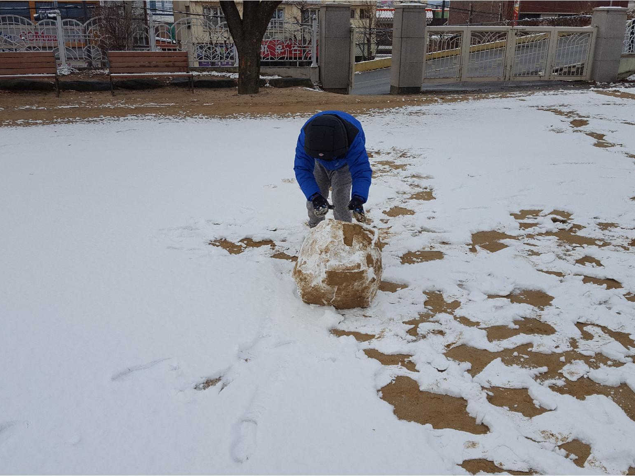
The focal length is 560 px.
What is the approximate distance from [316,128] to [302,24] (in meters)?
12.4

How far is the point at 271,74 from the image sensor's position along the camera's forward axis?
14803 mm

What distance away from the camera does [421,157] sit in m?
7.15

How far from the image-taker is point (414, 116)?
10198 millimetres

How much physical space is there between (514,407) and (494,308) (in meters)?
0.96

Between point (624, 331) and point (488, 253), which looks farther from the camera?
point (488, 253)

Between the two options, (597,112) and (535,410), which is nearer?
(535,410)

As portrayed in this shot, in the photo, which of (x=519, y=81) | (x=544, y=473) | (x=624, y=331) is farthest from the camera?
(x=519, y=81)

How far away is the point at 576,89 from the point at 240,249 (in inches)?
467

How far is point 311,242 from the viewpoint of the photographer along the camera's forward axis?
140 inches

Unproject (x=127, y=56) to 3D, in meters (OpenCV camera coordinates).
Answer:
(-4.14, -3.97, 12.18)

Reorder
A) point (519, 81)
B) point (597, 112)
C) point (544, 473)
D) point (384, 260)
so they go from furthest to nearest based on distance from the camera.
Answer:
point (519, 81)
point (597, 112)
point (384, 260)
point (544, 473)

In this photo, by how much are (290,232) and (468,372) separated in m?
2.25

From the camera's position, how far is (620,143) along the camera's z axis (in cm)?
753

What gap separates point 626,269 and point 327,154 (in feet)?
7.55

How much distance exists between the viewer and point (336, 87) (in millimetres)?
14985

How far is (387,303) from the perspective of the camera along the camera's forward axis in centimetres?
357

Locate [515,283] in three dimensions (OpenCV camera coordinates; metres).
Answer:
(1.35, 0.31, 3.80)

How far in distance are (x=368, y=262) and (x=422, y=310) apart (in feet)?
1.48

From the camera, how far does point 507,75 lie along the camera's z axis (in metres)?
15.2

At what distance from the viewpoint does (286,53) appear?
597 inches

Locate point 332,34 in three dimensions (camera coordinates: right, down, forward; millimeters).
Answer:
(386, -5324, 14571)
